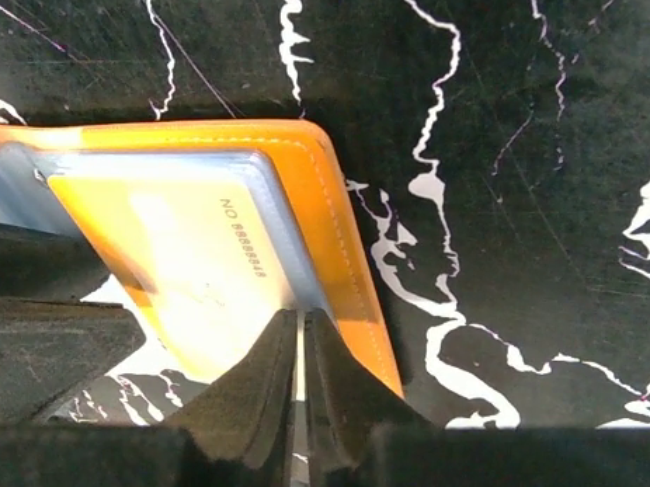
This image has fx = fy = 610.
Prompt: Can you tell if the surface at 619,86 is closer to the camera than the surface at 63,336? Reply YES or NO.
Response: YES.

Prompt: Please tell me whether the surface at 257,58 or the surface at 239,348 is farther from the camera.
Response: surface at 239,348

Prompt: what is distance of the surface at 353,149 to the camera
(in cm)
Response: 11.8

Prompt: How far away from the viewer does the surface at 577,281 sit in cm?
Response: 12.5

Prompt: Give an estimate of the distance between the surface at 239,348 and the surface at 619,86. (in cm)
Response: 11.6

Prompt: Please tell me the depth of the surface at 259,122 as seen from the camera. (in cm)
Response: 11.7

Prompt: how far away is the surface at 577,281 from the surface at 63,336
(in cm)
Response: 11.4

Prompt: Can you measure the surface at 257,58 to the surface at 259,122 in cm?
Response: 1.3

